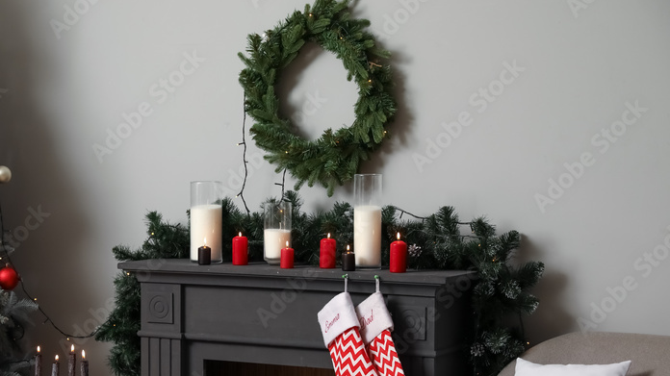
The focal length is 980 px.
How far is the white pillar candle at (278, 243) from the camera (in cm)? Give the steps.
Endpoints: (277, 228), (277, 263)
True size ≈ 12.0 cm
Size in pixels = 263 - 228 = 35 px
Depth = focal length × true size / size in pixels = 980 × 12.0 / 35 = 336.0 cm
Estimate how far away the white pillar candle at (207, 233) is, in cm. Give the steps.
Endpoints: (213, 204), (213, 262)
True size ≈ 20.3 cm
Size in pixels = 262 - 204 = 58 px
Depth = focal length × true size / size in pixels = 980 × 20.3 / 58 = 343.0 cm
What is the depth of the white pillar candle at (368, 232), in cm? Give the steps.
Endpoints: (367, 205), (367, 268)
True size ≈ 20.3 cm
Size in pixels = 268 - 205 = 63 px
Depth = focal length × true size / size in pixels = 980 × 20.3 / 63 = 315.8 cm
